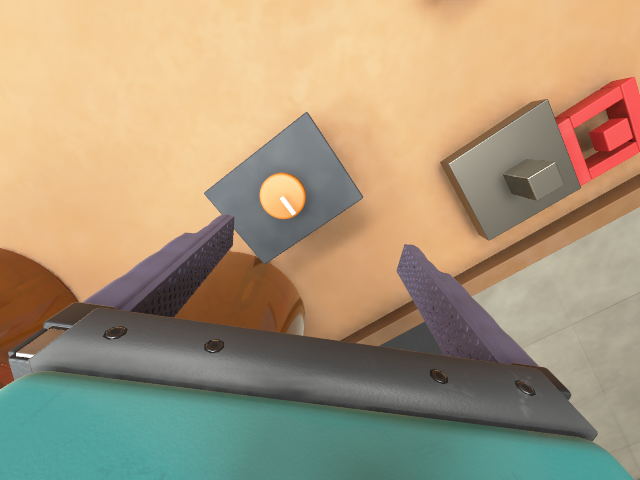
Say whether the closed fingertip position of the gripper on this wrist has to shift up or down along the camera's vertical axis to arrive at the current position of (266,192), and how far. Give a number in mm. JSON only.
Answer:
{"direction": "up", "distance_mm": 60}

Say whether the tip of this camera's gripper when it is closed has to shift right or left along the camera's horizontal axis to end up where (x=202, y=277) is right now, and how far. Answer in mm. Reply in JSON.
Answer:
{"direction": "left", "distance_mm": 64}

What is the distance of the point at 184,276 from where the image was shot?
129mm

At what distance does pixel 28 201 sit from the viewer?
43.3 centimetres

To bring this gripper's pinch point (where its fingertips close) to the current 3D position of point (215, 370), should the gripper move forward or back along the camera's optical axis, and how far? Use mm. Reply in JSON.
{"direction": "back", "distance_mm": 147}

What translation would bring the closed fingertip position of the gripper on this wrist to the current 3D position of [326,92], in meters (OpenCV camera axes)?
(0.010, -0.208, 0.168)

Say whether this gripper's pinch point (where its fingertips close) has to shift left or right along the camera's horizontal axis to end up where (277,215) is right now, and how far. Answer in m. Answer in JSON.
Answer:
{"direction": "left", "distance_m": 0.051}

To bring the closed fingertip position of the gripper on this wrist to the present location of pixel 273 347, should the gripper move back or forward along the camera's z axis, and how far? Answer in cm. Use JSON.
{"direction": "back", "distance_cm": 13.7}

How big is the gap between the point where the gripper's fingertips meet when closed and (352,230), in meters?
0.244

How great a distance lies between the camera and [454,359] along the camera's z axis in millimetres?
78

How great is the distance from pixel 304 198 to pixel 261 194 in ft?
0.169

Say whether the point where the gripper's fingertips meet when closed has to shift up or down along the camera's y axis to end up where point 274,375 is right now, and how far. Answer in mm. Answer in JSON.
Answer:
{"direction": "down", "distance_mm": 28}

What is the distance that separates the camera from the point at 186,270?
129 millimetres

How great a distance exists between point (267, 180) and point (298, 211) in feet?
0.169

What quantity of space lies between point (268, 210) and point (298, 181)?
0.051m

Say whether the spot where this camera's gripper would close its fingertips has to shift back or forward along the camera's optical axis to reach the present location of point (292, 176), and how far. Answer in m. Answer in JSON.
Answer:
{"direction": "forward", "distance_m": 0.111}

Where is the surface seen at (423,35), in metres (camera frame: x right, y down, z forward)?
(0.134, -0.266, 0.352)

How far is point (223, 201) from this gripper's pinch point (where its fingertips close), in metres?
0.184

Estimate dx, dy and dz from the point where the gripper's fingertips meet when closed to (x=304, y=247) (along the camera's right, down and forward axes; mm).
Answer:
(-25, 9, 248)

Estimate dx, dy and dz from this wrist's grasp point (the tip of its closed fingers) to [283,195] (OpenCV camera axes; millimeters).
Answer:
(-42, -57, 116)
